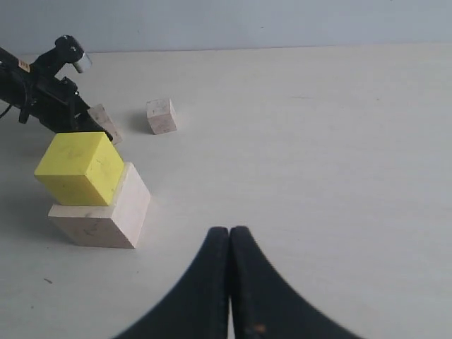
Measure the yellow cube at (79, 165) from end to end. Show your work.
Actual size ≈ 8.4 cm
Opposite edges: (78, 205), (80, 132)
Apparent size = √((80 - 78)² + (205 - 132)²) = 73 px
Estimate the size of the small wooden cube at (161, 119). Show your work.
Actual size ≈ 5.5 cm
Opposite edges: (157, 99), (164, 132)
Apparent size = √((164 - 157)² + (132 - 99)²) = 34 px
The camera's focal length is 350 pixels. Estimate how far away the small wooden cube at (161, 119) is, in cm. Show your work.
Distance from the camera = focal length × actual size / apparent size = 350 × 5.5 / 34 = 56.6 cm
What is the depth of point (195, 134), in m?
0.564
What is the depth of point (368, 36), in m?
0.625
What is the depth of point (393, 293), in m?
0.370
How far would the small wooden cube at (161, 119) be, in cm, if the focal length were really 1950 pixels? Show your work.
Distance from the camera = focal length × actual size / apparent size = 1950 × 5.5 / 34 = 315.4 cm
